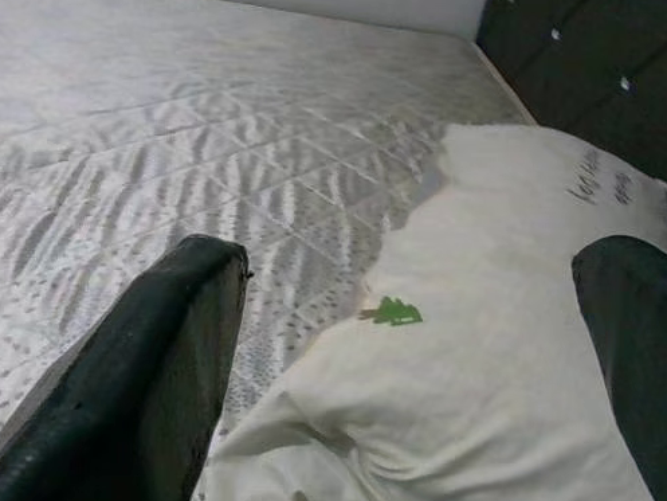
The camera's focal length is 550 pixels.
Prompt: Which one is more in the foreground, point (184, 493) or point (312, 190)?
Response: point (184, 493)

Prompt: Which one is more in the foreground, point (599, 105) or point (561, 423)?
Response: point (561, 423)

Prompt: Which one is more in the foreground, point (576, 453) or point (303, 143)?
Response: point (576, 453)

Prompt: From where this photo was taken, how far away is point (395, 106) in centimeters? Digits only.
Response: 101.3

